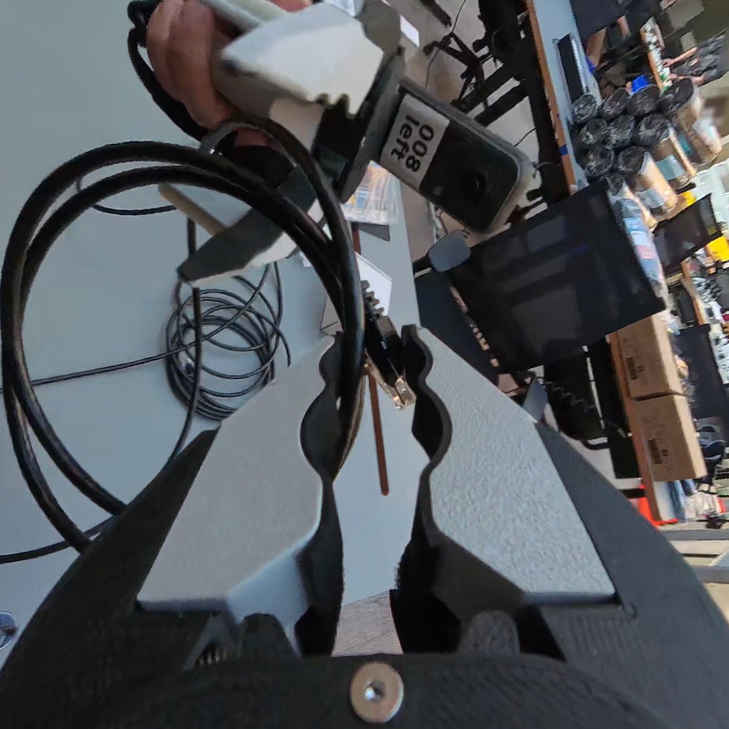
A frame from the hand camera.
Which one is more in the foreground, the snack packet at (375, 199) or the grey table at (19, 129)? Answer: The grey table
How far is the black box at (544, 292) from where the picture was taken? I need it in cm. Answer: Approximately 144.3cm
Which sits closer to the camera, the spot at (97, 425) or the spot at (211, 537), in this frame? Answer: The spot at (211, 537)
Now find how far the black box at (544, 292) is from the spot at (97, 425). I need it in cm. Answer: Approximately 130.8cm
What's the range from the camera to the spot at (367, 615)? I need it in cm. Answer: Approximately 158.4cm
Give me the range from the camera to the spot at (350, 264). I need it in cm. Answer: Approximately 13.2cm
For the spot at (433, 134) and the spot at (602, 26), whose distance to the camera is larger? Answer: The spot at (602, 26)
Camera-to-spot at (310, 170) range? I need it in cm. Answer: Approximately 14.2cm
